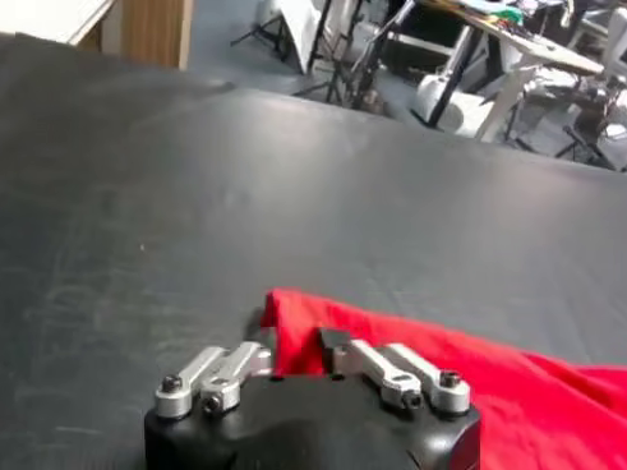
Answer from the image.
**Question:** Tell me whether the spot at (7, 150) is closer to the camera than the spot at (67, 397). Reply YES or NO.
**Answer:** NO

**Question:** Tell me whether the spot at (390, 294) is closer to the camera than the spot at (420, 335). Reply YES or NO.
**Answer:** NO

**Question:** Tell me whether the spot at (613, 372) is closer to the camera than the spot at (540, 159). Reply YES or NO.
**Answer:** YES

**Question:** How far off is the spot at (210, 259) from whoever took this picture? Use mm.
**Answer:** 267

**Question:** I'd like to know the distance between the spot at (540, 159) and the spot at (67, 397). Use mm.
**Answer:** 630

